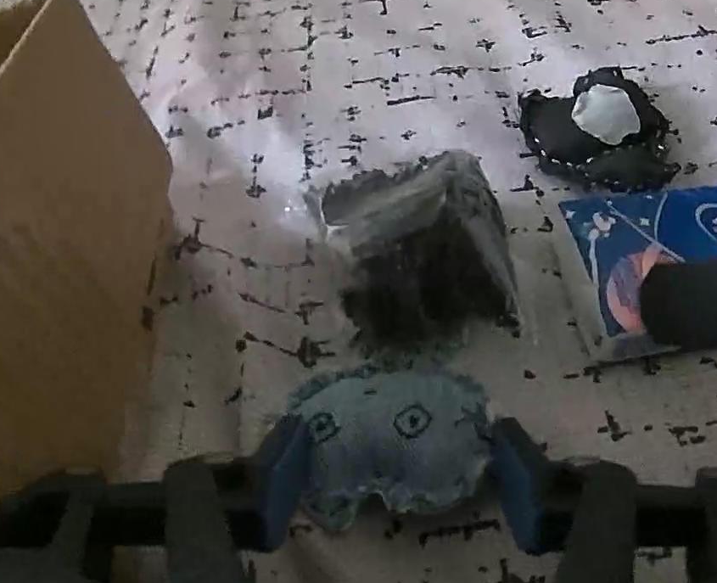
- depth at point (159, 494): 0.09 m
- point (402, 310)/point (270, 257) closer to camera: Point (402, 310)
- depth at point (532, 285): 0.20 m
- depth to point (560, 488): 0.09 m
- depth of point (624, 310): 0.17 m
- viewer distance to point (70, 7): 0.15 m
